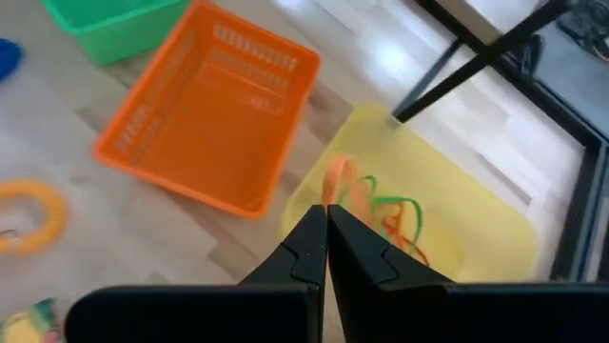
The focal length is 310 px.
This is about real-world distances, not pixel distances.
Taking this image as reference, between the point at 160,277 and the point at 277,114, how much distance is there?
168 millimetres

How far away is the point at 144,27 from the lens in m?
0.248

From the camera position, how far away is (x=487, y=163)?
355 mm

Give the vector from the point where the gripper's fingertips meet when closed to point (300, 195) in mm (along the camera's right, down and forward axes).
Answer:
(-14, 4, 167)

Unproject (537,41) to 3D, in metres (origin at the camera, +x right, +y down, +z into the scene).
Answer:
(0.336, -0.186, 0.444)

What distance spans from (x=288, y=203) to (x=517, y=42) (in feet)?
0.650

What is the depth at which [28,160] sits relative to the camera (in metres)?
0.225

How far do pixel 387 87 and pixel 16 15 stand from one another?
1.152 ft

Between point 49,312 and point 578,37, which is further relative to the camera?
point 578,37

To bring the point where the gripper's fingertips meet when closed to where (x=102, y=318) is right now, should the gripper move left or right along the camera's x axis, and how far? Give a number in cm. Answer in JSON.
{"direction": "left", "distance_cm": 3.4}

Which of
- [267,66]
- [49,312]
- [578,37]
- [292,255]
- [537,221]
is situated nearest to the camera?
[292,255]

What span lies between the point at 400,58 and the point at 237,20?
210 millimetres

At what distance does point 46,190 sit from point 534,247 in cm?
45.1

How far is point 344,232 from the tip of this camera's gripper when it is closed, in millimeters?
27

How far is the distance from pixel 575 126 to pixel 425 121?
0.768ft

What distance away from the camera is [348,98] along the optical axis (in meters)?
0.331

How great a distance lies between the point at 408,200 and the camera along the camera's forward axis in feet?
0.985

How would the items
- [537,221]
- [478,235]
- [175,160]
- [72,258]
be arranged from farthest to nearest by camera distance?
[537,221] → [478,235] → [175,160] → [72,258]

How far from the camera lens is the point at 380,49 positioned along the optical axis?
37.0 centimetres

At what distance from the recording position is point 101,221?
0.225 m

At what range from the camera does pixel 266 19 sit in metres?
0.336

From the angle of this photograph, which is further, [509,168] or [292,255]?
[509,168]

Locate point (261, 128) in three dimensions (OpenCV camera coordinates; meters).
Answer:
(-0.040, -0.039, 0.286)

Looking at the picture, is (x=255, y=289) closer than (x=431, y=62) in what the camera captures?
Yes

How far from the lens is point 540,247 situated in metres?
0.335

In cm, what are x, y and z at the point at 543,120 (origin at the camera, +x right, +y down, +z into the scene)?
(32.1, -6.7, 41.2)

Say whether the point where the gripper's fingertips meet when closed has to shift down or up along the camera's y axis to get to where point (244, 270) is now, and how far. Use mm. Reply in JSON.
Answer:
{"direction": "down", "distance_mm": 59}
